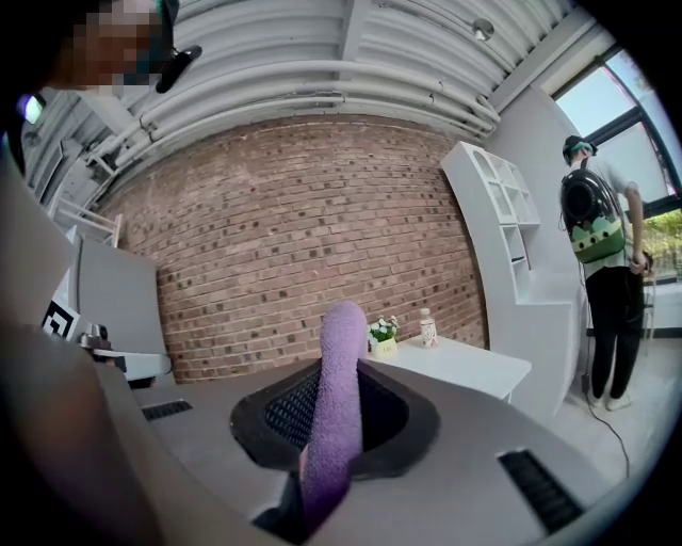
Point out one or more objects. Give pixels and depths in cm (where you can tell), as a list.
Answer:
- small plant pot (383, 336): 70.0 cm
- backpack (596, 237)
- cloth (339, 374): 8.4 cm
- bottle (426, 330): 65.3 cm

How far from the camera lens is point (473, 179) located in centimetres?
80.6

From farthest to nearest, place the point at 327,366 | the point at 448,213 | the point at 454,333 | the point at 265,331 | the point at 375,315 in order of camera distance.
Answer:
the point at 448,213 > the point at 454,333 > the point at 375,315 > the point at 265,331 > the point at 327,366

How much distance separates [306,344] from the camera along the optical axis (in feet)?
2.599

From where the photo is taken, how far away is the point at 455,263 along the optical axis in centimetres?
100.0

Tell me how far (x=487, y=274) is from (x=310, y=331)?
1228mm

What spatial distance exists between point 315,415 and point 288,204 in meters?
0.976

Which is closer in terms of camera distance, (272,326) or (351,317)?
(351,317)

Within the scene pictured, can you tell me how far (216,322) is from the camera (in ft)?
2.380

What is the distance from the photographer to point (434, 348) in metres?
0.641

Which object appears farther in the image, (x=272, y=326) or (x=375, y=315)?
(x=375, y=315)

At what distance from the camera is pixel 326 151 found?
0.937 metres

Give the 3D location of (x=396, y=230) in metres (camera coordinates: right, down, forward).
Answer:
(0.348, -0.296, 0.946)

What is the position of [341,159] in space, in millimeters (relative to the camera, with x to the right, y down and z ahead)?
(3, -811, 947)

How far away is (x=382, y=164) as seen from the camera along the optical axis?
0.994 m

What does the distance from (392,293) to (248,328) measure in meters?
0.811

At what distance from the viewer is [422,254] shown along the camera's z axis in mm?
958

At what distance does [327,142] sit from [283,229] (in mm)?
752
